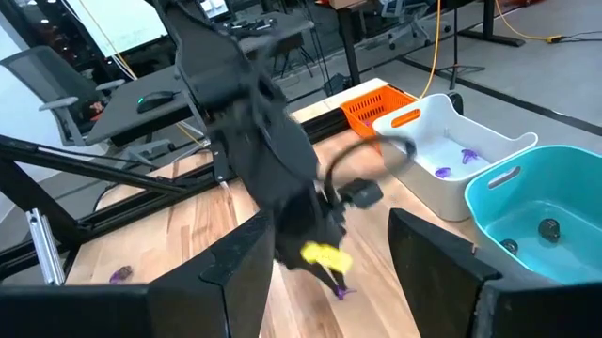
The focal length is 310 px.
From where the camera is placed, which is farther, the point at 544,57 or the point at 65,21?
the point at 65,21

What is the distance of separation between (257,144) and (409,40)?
144.18 inches

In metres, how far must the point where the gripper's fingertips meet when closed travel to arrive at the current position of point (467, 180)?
0.29

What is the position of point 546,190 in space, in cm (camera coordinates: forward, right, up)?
(36.8, 29.3, -2.7)

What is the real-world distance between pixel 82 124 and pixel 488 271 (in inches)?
115.50

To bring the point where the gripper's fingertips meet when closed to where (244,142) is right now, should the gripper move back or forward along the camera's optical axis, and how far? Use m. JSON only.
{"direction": "forward", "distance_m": 0.119}

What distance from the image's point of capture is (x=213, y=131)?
0.27 metres

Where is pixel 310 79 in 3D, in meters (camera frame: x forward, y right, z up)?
(3.302, 0.044, 0.970)

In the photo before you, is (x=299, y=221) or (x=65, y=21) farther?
(x=65, y=21)

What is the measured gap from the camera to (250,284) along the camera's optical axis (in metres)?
0.07

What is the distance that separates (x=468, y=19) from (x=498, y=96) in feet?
5.80

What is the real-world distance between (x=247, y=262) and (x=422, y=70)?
9.876 ft

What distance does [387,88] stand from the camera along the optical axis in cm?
64.3

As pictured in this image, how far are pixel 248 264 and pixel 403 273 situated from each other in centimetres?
4.8

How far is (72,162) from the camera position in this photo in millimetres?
526

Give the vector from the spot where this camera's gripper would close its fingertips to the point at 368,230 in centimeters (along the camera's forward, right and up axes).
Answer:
(31.8, 7.6, -6.9)

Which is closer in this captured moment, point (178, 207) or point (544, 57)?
point (178, 207)

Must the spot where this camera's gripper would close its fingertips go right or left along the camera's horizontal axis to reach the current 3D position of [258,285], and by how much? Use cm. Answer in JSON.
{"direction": "left", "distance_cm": 2.3}

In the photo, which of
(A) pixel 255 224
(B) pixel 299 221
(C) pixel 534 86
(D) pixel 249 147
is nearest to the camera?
(A) pixel 255 224

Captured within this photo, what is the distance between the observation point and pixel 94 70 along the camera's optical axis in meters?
2.83

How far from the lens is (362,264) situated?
38.8cm

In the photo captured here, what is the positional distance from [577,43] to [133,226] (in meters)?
3.20

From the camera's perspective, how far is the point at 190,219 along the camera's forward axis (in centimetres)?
56.2

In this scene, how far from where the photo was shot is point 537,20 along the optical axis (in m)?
2.88

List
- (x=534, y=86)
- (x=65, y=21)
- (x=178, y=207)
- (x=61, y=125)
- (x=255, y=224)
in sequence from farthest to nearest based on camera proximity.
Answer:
(x=65, y=21)
(x=61, y=125)
(x=534, y=86)
(x=178, y=207)
(x=255, y=224)

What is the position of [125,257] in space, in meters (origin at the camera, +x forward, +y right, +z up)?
(0.528, -0.318, -0.157)

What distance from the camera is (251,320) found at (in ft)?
0.25
